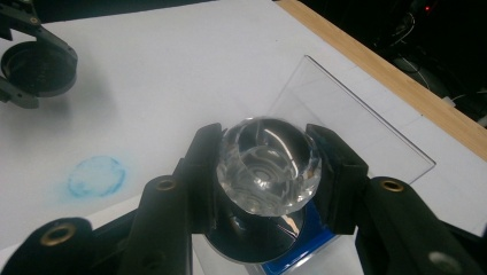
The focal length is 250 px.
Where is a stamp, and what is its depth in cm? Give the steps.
Position in the image: (267, 166)
Edge pixels: (218, 158), (319, 177)
Span in pixels = √((319 - 218)² + (177 - 158)²) = 103 px
Real span ≈ 3.6 cm
Distance from the camera = focal length × real span / span in pixels = 250 × 3.6 / 103 = 8.7 cm
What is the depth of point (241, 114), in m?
0.302
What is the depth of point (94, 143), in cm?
25.3
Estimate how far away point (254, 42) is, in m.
0.404
